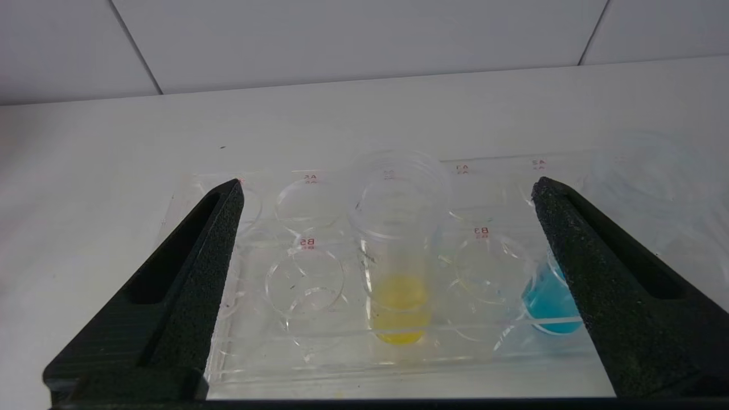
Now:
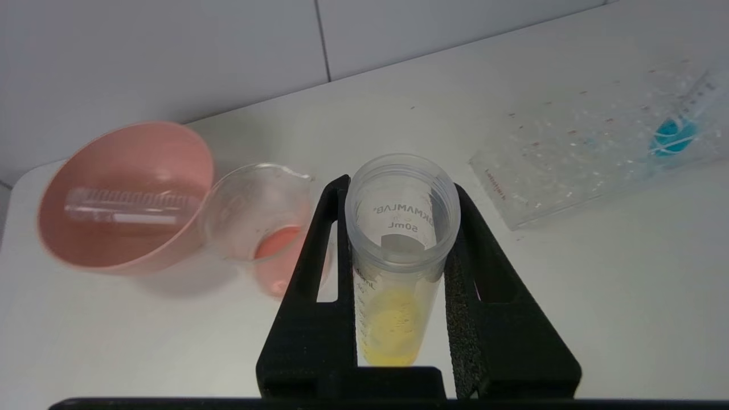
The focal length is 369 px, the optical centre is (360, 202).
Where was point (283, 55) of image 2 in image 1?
[72, 43]
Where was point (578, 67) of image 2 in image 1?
[490, 143]
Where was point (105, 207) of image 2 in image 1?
out of view
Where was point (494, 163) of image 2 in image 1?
[269, 259]
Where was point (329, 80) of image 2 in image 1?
[158, 92]
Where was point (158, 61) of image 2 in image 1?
out of view
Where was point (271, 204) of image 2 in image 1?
out of view
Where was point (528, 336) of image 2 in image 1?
on the gripper
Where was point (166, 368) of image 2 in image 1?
out of view
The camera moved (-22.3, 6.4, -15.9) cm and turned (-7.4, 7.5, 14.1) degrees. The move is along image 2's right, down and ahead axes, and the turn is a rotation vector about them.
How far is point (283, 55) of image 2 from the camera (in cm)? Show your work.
Match in image 1: (72, 43)
Lens distortion: small
Without the rotation = (72, 43) rotated by (7.4, -7.5, -14.1) degrees = (-81, 56)
Disparity in x = -81 - 283 = -364 px
Pixels from centre = -81 - 360 = -441 px
Depth = (focal length × move right - pixels from centre × move ahead) / disparity = (369 × (-22.3) - (-441) × (-15.9)) / (-364) = (-8228.7 - 7011.9) / (-364) = -15240.6 / (-364) = 41.9 cm
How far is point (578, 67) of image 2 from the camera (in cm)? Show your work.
Match in image 1: (490, 143)
Lens distortion: small
Without the rotation = (490, 143) rotated by (7.4, -7.5, -14.1) degrees = (418, 72)
Disparity in x = 418 - 578 = -160 px
Pixels from centre = 418 - 360 = 58 px
Depth = (focal length × move right - pixels from centre × move ahead) / disparity = (369 × (-22.3) - 58 × (-15.9)) / (-160) = (-8228.7 - (-922.2)) / (-160) = -7306.5 / (-160) = 45.7 cm
